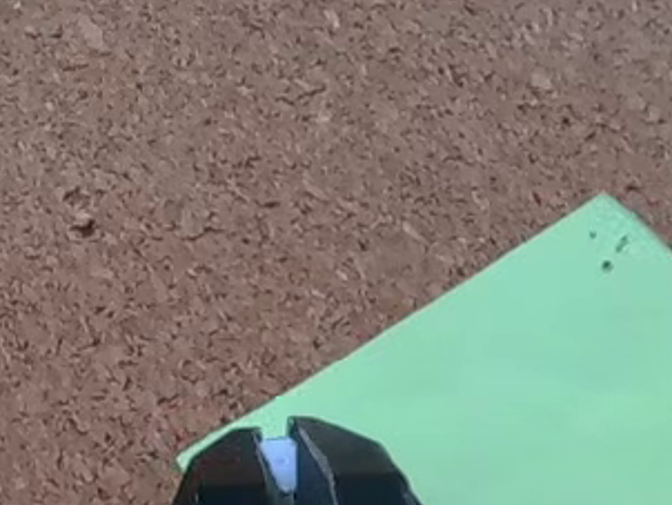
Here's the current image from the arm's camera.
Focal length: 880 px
How far off is point (190, 72) from whoever took this picture, in centimetres? 14.6
How far off is point (526, 479) from whoever took this picture, in centimetres? 10.6
How far off is point (646, 154) from whoever took this picture, in centimetres? 14.7
How far off is the green note located at (586, 474) from whoever took this picture, in centimetres? 10.7
